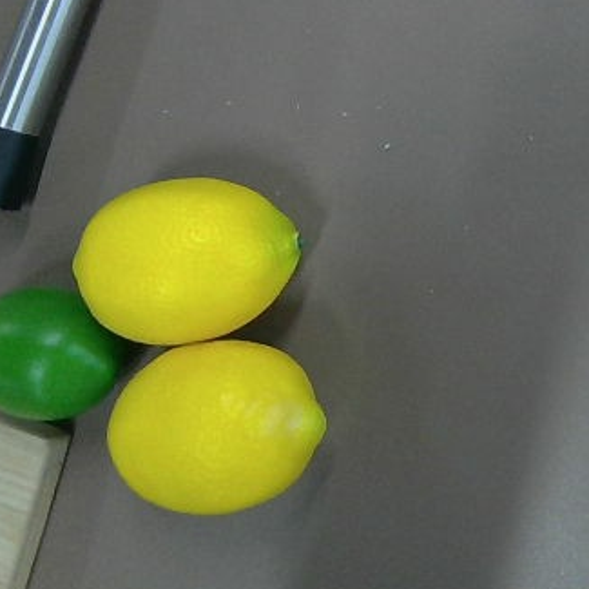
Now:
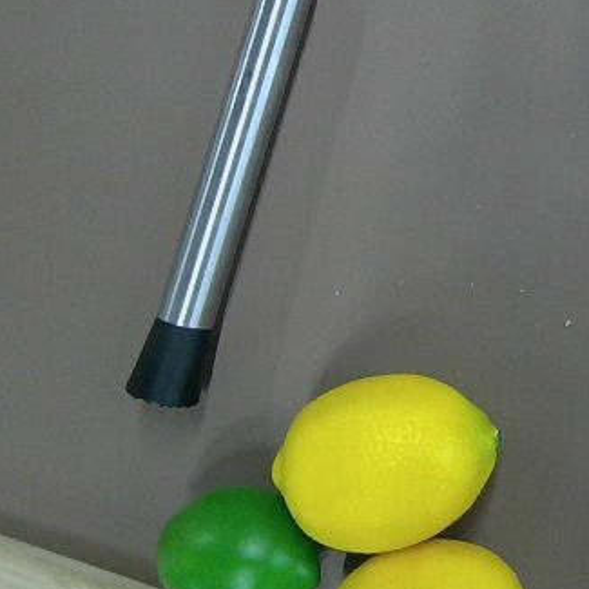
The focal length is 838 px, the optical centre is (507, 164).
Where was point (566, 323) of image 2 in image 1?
[385, 146]
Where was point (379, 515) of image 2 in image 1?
[166, 299]
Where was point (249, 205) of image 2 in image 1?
[82, 17]
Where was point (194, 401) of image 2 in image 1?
[16, 205]
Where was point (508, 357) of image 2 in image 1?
[327, 178]
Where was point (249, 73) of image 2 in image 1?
out of view
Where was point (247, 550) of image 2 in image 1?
[45, 340]
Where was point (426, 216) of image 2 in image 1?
[258, 38]
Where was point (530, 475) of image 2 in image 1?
[339, 292]
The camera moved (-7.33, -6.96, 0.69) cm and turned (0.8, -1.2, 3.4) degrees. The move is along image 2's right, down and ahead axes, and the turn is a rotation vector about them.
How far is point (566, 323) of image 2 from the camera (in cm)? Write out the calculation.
Same point in image 1: (385, 146)
Lens distortion: small
With the camera's turn undone = (385, 146) rotated by (-0.8, 1.2, -3.4) degrees = (402, 164)
Disparity in x = 402 − 566 = -164 px
Pixels from centre = 402 − 507 = -105 px
Depth = (focal length × move right − pixels from centre × move ahead) ÷ disparity = (838 × (-7.33) − (-105) × 0.69) ÷ (-164) = (-6142.54 − (-72.45)) ÷ (-164) = -6070.09 ÷ (-164) = 37.0 cm
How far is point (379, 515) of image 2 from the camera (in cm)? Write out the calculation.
Same point in image 1: (166, 299)
Lens distortion: small
With the camera's turn undone = (166, 299) rotated by (-0.8, 1.2, -3.4) degrees = (194, 329)
Disparity in y = 329 − 515 = -186 px
Pixels from centre = 329 − 164 = 165 px
Depth = (focal length × move down − pixels from centre × move ahead) ÷ disparity = (838 × (-6.96) − 165 × 0.69) ÷ (-186) = (-5832.48 − 113.85) ÷ (-186) = -5946.33 ÷ (-186) = 32.0 cm
